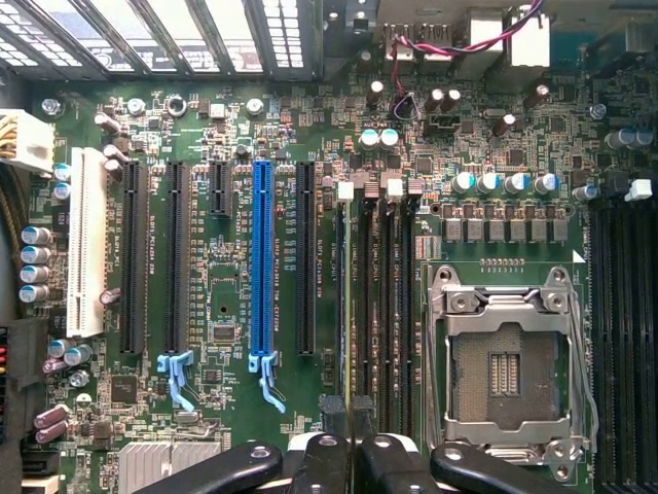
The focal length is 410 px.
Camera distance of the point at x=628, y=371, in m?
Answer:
about 0.194 meters
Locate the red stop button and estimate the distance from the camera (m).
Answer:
not in frame
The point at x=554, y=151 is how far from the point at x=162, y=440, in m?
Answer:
about 0.237 meters
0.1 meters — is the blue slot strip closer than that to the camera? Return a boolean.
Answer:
false
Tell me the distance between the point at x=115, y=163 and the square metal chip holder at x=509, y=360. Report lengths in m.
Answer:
about 0.207 meters
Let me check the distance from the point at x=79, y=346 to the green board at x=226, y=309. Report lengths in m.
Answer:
about 0.071 meters
